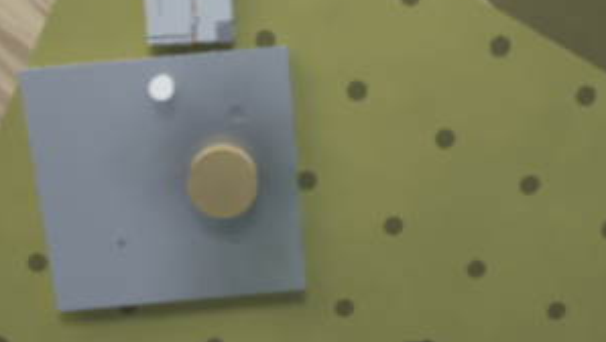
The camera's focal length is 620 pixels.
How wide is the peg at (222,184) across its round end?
1.2 inches.

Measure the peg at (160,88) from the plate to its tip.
0.4 inches.

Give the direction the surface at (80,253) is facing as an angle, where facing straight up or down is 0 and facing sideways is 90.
0 degrees.

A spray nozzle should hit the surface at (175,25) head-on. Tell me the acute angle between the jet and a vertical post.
0 degrees.

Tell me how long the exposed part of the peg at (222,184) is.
0.5 inches.

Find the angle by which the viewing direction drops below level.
77 degrees.

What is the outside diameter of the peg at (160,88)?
0.4 inches.

